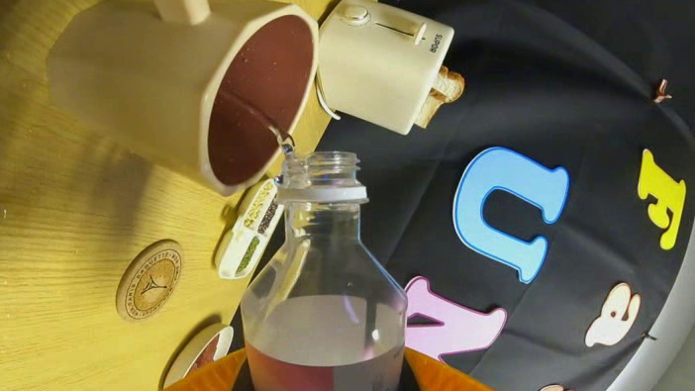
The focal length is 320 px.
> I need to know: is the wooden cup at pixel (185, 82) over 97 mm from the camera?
No.
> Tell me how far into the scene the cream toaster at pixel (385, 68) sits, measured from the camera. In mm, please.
That's 375 mm.
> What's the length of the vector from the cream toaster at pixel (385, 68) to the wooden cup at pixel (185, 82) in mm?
347 mm or so.
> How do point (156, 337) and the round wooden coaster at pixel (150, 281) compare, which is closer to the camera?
the round wooden coaster at pixel (150, 281)
